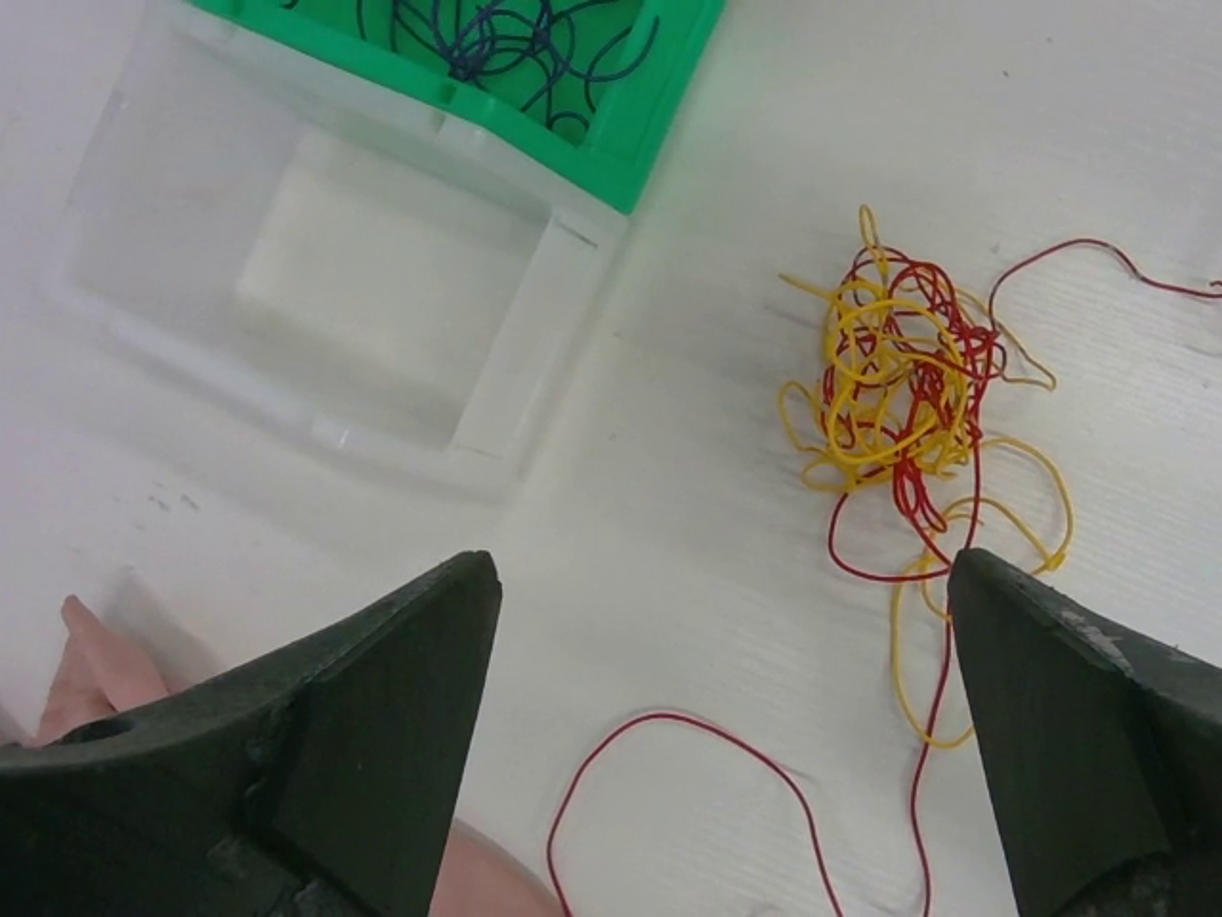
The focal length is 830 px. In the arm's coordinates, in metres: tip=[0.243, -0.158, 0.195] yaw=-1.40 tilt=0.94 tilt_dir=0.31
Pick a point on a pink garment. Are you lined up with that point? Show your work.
Pink garment: at (109, 679)
Where the gripper would land if lowered straight down: (817, 525)
Offset right in the image ≈ -0.286 m
Offset up in the image ≈ -0.060 m
Image right, in the arm's axes = (cos(yaw), sin(yaw)) = (cos(-1.40), sin(-1.40)) = (0.170, -0.985)
Image up, in the arm's axes = (-sin(yaw), cos(yaw)) = (0.985, 0.170)
Move = offset right × image right + offset up × image up = -0.286 × (0.170, -0.985) + (-0.060) × (0.985, 0.170) = (-0.108, 0.272) m
Goal = tip + move = (0.243, -0.158) + (-0.108, 0.272) = (0.135, 0.114) m
Length of the move = √((-0.108)² + 0.272²) = 0.293 m
Lined up (within 0.02 m)? 0.293 ≥ 0.02, so no
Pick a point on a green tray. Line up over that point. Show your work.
Green tray: at (604, 153)
Where the gripper would land if lowered straight down: (817, 525)
Offset right in the image ≈ -0.071 m
Offset up in the image ≈ 0.139 m
Image right, in the arm's axes = (cos(yaw), sin(yaw)) = (cos(-1.40), sin(-1.40)) = (0.170, -0.985)
Image up, in the arm's axes = (-sin(yaw), cos(yaw)) = (0.985, 0.170)
Move = offset right × image right + offset up × image up = -0.071 × (0.170, -0.985) + 0.139 × (0.985, 0.170) = (0.125, 0.094) m
Goal = tip + move = (0.243, -0.158) + (0.125, 0.094) = (0.368, -0.064) m
Length of the move = √(0.125² + 0.094²) = 0.156 m
Lined up already (within 0.02 m)? 0.156 ≥ 0.02, so no
